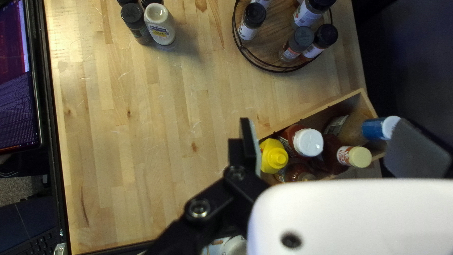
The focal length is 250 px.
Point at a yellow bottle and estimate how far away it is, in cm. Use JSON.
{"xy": [272, 159], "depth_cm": 45.8}
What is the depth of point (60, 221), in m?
0.561
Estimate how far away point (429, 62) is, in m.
0.642
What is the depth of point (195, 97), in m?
0.603
